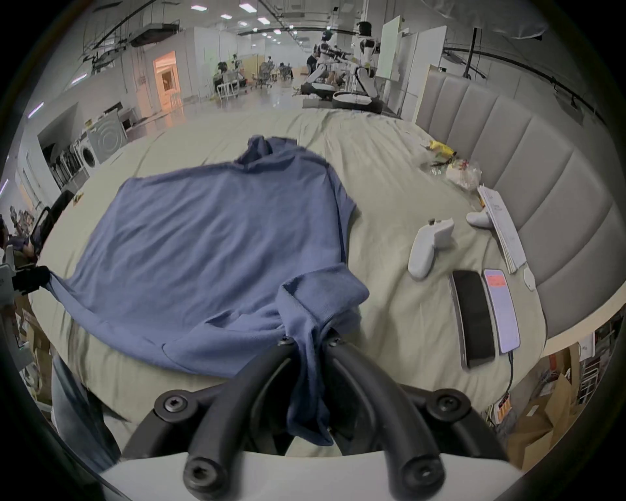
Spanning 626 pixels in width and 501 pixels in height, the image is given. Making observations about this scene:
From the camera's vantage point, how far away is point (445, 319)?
0.206m

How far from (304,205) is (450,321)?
295mm

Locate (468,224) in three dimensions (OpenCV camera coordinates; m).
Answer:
(0.349, -0.059, 0.319)

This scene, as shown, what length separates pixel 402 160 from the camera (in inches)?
17.47

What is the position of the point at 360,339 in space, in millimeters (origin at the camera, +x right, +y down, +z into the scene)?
(55, 103, 195)

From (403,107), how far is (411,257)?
3.415m

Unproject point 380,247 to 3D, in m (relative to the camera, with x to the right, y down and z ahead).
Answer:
(0.103, -0.005, 0.271)

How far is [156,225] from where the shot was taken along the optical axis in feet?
0.883

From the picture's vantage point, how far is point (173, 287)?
20.9 centimetres

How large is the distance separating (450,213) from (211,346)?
477mm

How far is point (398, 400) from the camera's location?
0.045m

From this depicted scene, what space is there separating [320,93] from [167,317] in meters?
3.944

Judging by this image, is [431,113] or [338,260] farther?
[431,113]

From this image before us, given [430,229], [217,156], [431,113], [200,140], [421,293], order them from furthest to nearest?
[431,113]
[200,140]
[217,156]
[430,229]
[421,293]

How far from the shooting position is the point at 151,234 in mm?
258

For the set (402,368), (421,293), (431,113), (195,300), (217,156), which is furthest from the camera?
(431,113)

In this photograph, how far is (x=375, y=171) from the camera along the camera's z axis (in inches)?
15.44

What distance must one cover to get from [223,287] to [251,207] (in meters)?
0.147

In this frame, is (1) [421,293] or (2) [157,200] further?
(2) [157,200]

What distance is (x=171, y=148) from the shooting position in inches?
18.92

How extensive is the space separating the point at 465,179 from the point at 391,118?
63.4cm

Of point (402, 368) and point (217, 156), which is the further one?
point (217, 156)

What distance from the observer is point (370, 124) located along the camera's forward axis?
625 mm
